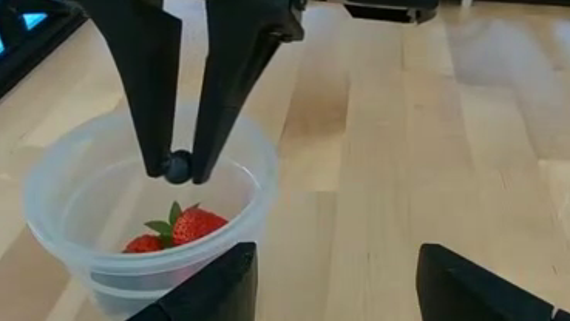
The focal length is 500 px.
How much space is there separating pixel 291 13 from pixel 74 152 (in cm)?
12.4

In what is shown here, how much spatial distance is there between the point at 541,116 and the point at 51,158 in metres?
0.367

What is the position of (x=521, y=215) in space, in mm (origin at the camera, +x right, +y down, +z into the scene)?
(153, 36, 318)

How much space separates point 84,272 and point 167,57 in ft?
0.303

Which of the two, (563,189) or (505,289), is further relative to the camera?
(563,189)

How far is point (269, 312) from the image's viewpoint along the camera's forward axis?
0.260 m

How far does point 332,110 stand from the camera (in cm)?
41.4

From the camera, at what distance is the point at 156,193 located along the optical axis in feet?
0.901

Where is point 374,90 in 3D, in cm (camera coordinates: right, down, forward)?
(7.9, -6.1, 43.9)

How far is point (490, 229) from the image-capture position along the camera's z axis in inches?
12.15

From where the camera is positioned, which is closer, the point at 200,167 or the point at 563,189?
the point at 200,167

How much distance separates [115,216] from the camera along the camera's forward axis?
0.263 meters

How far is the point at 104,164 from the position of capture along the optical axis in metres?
0.251

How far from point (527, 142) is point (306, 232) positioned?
0.645ft

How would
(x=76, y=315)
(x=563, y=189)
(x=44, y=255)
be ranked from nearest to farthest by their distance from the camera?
(x=76, y=315), (x=44, y=255), (x=563, y=189)

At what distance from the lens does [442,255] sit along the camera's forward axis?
0.095 meters

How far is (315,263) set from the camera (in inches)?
11.30

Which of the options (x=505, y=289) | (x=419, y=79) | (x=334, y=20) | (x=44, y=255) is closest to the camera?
(x=505, y=289)

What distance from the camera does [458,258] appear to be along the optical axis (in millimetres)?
94

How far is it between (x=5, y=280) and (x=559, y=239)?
0.326 m

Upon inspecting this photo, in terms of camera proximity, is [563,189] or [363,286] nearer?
[363,286]

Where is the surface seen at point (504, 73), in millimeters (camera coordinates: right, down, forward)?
(206, -82, 466)

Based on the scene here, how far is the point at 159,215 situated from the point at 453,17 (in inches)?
17.05
